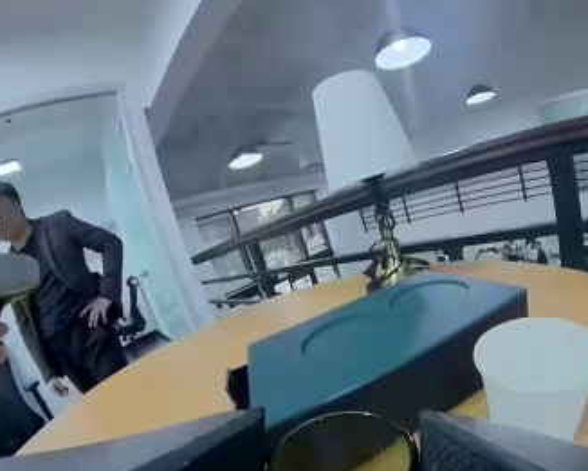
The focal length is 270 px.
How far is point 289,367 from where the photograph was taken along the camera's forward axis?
20.5cm

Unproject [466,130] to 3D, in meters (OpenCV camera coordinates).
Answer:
(3.254, -2.181, 4.653)

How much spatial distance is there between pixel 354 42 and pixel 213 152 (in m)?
2.995

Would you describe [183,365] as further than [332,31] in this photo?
No

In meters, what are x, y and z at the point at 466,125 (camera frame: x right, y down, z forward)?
(3.225, -2.273, 4.606)

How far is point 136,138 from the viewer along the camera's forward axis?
1854 mm

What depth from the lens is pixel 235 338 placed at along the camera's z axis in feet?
1.782

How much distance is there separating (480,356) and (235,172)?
549.3cm

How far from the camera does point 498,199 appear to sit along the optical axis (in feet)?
15.340

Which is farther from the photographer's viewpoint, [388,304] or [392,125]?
[392,125]

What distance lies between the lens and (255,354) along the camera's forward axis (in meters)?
0.251

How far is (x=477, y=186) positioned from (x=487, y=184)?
8.75 inches

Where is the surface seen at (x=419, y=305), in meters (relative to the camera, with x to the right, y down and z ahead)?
(0.116, 0.064, 0.230)

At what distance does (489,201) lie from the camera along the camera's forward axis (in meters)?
4.832

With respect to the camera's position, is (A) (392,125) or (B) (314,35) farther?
(B) (314,35)

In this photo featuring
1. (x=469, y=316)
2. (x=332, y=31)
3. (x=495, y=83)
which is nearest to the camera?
(x=469, y=316)

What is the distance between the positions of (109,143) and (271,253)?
455.0 cm

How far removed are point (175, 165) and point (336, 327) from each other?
16.882ft

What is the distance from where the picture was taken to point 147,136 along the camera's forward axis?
1.898m

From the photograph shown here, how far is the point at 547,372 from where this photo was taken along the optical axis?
90 mm

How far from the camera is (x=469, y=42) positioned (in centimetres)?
364.8

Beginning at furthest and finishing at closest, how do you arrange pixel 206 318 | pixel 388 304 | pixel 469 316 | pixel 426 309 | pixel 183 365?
pixel 206 318 → pixel 183 365 → pixel 388 304 → pixel 426 309 → pixel 469 316

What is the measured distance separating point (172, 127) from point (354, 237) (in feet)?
14.648
